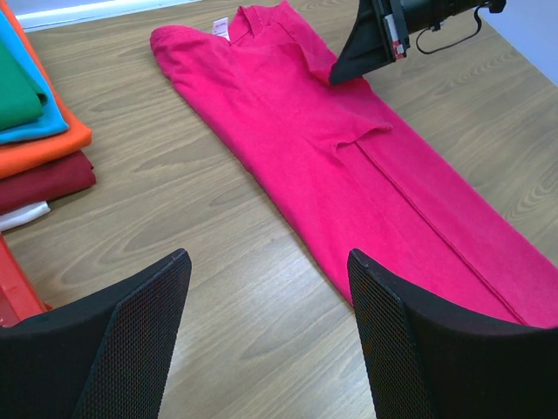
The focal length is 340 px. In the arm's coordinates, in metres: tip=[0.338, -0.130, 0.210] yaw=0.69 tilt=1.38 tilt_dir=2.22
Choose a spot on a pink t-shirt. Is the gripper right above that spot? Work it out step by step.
Pink t-shirt: pixel (350, 175)
Where the gripper would land: (229, 333)
Error right in the picture ≈ 0.135 m
Error up in the picture ≈ 0.190 m
Picture right, in the arm's axes = (cos(yaw), sin(yaw)) = (cos(0.69), sin(0.69)) = (0.771, 0.637)
Picture up, in the arm's axes = (-sin(yaw), cos(yaw)) = (-0.637, 0.771)
Move = error right × picture right + error up × picture up = 0.135 × (0.771, 0.637) + 0.190 × (-0.637, 0.771) = (-0.017, 0.232) m
New position = tip + move = (0.338, -0.130) + (-0.017, 0.232) = (0.321, 0.102) m
Distance to move = √((-0.017)² + 0.232²) = 0.233 m
Lined up (within 0.02 m)? 0.233 ≥ 0.02, so no
